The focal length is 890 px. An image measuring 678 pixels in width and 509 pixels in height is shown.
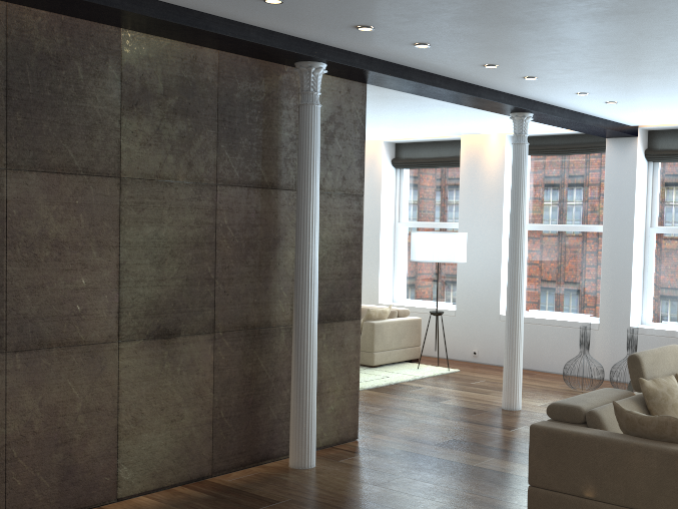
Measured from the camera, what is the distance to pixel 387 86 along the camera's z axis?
23.8 ft

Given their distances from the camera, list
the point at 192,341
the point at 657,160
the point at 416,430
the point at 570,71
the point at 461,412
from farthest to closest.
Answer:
the point at 657,160 > the point at 461,412 > the point at 416,430 > the point at 570,71 > the point at 192,341

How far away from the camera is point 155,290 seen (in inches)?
226

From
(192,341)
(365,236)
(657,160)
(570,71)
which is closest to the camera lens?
(192,341)

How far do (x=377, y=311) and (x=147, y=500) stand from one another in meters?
5.81

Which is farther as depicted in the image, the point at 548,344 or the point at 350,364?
the point at 548,344

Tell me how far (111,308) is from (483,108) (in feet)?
14.0

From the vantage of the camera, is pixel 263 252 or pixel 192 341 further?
pixel 263 252

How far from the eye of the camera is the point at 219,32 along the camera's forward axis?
550 centimetres

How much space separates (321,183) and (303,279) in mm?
879

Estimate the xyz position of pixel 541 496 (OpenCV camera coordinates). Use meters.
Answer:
(1.21, 1.44, 5.20)

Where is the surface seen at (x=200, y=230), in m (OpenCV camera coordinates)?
(-0.92, -0.15, 5.99)

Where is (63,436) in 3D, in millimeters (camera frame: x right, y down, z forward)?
(-1607, 1065, 5289)

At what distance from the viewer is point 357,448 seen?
7.00 m

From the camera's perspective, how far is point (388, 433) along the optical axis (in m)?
7.53

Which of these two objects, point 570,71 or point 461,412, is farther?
point 461,412

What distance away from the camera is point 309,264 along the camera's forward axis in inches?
250

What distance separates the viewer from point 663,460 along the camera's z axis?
15.4 feet

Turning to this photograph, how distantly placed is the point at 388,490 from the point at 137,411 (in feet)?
5.60

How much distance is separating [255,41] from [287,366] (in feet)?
7.79

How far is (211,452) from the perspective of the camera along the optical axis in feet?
20.1

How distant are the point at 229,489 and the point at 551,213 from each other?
22.3 feet

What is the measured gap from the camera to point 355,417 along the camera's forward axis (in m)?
7.24
